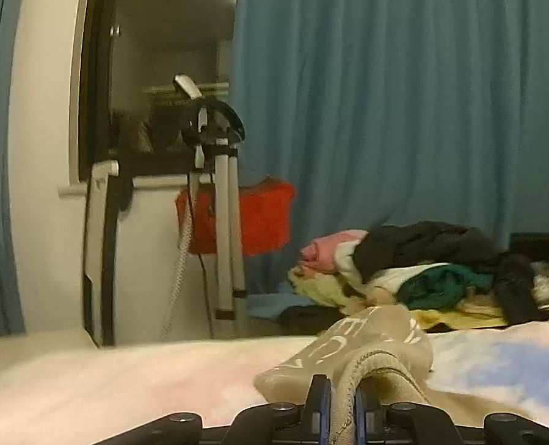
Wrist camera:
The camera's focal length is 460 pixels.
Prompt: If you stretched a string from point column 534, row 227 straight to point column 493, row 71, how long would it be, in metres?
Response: roughly 0.67 meters

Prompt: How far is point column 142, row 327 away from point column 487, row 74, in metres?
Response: My estimate is 1.72 meters.

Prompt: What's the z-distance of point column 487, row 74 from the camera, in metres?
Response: Close to 1.59 meters.

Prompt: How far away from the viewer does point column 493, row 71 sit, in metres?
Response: Looks like 1.59 meters.

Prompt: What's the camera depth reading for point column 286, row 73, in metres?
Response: That's 1.57 meters.

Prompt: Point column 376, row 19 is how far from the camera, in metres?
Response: About 1.55 meters.

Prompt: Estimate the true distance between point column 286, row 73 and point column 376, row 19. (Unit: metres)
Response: The distance is about 0.40 meters.

